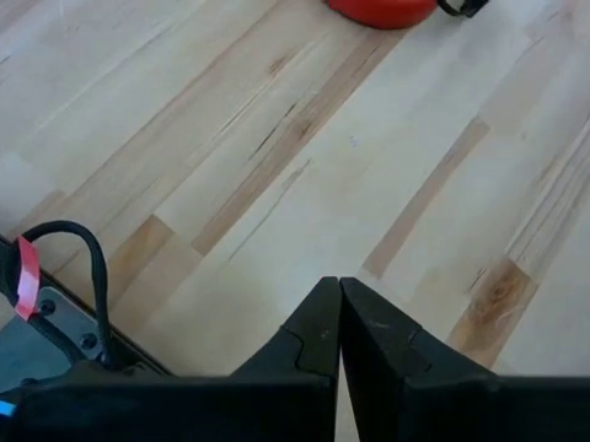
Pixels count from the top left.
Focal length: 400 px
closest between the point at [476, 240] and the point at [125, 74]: The point at [125, 74]
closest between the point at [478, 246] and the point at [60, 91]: The point at [60, 91]
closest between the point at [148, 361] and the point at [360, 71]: The point at [148, 361]
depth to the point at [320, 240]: 300 millimeters
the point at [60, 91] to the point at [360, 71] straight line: 222 millimeters
